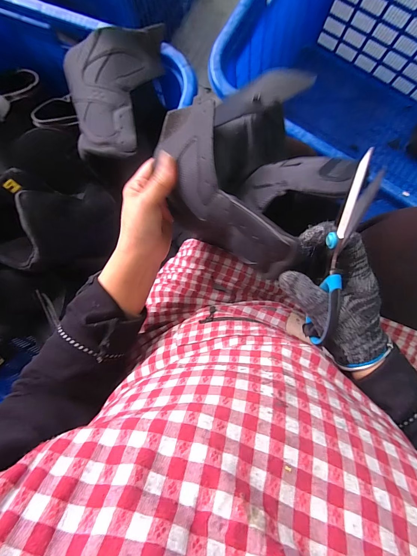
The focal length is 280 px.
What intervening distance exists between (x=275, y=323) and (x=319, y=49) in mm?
897

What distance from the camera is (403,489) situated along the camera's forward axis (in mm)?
171

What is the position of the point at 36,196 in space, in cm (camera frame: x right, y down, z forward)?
(-27.8, -13.1, 45.5)

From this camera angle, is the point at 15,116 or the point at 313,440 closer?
the point at 313,440

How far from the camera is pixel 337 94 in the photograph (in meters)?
0.845

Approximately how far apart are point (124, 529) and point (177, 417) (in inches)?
2.34

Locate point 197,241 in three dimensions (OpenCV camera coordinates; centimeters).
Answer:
(-1.8, -5.8, 45.0)

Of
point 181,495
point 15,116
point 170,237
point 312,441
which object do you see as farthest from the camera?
point 15,116

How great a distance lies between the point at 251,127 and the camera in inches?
12.94

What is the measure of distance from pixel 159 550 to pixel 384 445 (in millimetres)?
162

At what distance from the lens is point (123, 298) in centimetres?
33.7

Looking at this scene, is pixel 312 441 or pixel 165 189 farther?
pixel 165 189

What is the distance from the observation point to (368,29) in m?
0.731

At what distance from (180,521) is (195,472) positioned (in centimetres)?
2.1

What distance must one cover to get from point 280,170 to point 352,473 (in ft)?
0.888

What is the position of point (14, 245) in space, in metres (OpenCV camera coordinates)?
(-0.355, -0.060, 0.514)

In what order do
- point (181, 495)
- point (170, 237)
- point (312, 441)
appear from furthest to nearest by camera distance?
point (170, 237) → point (312, 441) → point (181, 495)

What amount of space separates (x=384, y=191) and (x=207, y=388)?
46.5 centimetres

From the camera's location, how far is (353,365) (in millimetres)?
285

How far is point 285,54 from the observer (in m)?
0.765

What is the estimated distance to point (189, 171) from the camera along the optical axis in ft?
1.006

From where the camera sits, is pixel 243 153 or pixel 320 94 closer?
pixel 243 153

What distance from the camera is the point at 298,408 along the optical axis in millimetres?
195
